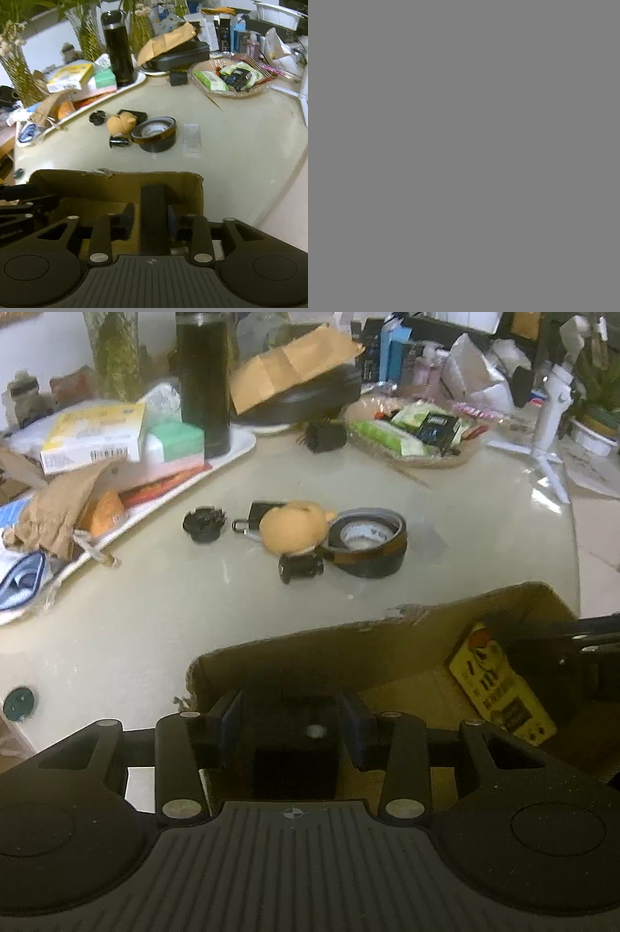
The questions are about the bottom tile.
Q: What's the minimum gripper opening that fits around the black knob seen at column 204, row 524 in cm? Leave out the unit.
A: 4.1
Q: Who's farther from the camera here, the black flask seen at column 202, row 369 or the small black cylinder seen at column 301, row 567?
A: black flask
Q: The yellow packet seen at column 499, row 683 vs the white tripod stand seen at column 550, row 419, which is nearer the lens?
A: yellow packet
Q: distance from the black flask seen at column 202, row 369 to the yellow packet seen at column 499, row 683 in cm? Leave out the unit.
A: 44.8
Q: Is the open cardboard box seen at column 347, row 628 farther from the camera than the orange toy seen at column 294, row 526, or is it the other way around?
A: orange toy
